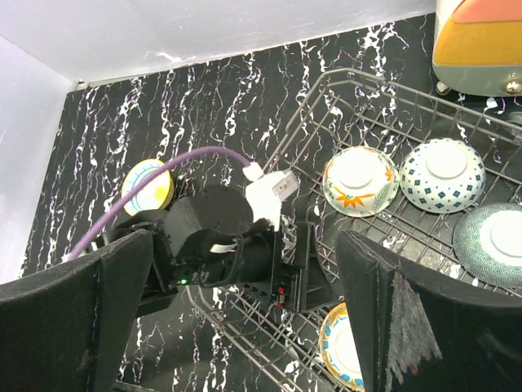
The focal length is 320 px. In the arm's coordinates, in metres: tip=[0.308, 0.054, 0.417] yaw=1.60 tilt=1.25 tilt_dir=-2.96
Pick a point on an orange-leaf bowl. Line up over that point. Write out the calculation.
Orange-leaf bowl: at (359, 182)
Spot straight below the gripper: (354, 287)
Offset right in the image ≈ 0.030 m
Offset up in the image ≈ 0.145 m
Image right, in the arm's axes = (cos(yaw), sin(yaw)) = (cos(1.60), sin(1.60)) = (-0.029, 1.000)
Image up, in the arm's axes = (-sin(yaw), cos(yaw)) = (-1.000, -0.029)
Move = offset right · image right + offset up · image up = 0.030 · (-0.029, 1.000) + 0.145 · (-1.000, -0.029) = (-0.146, 0.026) m
Goal = tip + move = (0.308, 0.054) + (-0.146, 0.026) = (0.162, 0.080) m
Length of the move = √((-0.146)² + 0.026²) = 0.148 m
Lined up before moving (within 0.02 m)? 0.148 ≥ 0.02, so no
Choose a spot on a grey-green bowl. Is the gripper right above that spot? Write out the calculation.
Grey-green bowl: at (491, 238)
Spot straight below the gripper: (354, 287)
Offset right in the image ≈ 0.180 m
Offset up in the image ≈ 0.048 m
Image right, in the arm's axes = (cos(yaw), sin(yaw)) = (cos(1.60), sin(1.60)) = (-0.029, 1.000)
Image up, in the arm's axes = (-sin(yaw), cos(yaw)) = (-1.000, -0.029)
Move = offset right · image right + offset up · image up = 0.180 · (-0.029, 1.000) + 0.048 · (-1.000, -0.029) = (-0.053, 0.179) m
Goal = tip + move = (0.308, 0.054) + (-0.053, 0.179) = (0.255, 0.233) m
Length of the move = √((-0.053)² + 0.179²) = 0.187 m
Lined up (within 0.02 m)? 0.187 ≥ 0.02, so no
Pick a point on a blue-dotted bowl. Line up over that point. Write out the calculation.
Blue-dotted bowl: at (444, 173)
Spot straight below the gripper: (354, 287)
Offset right in the image ≈ 0.143 m
Offset up in the image ≈ 0.140 m
Image right, in the arm's axes = (cos(yaw), sin(yaw)) = (cos(1.60), sin(1.60)) = (-0.029, 1.000)
Image up, in the arm's axes = (-sin(yaw), cos(yaw)) = (-1.000, -0.029)
Move = offset right · image right + offset up · image up = 0.143 · (-0.029, 1.000) + 0.140 · (-1.000, -0.029) = (-0.144, 0.139) m
Goal = tip + move = (0.308, 0.054) + (-0.144, 0.139) = (0.164, 0.193) m
Length of the move = √((-0.144)² + 0.139²) = 0.200 m
Lined up before moving (within 0.02 m)? 0.200 ≥ 0.02, so no
